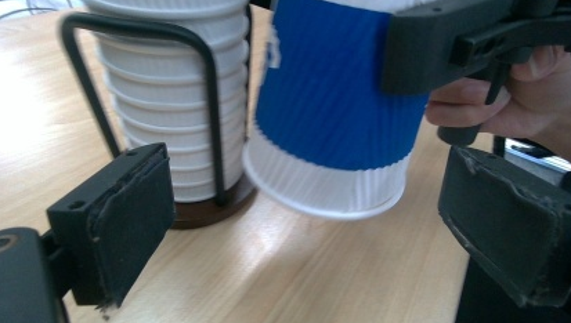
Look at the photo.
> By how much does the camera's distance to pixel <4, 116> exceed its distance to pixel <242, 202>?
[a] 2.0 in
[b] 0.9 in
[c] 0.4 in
a
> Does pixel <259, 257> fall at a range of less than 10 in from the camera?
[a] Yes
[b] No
a
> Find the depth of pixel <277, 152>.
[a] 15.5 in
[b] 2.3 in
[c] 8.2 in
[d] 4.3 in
d
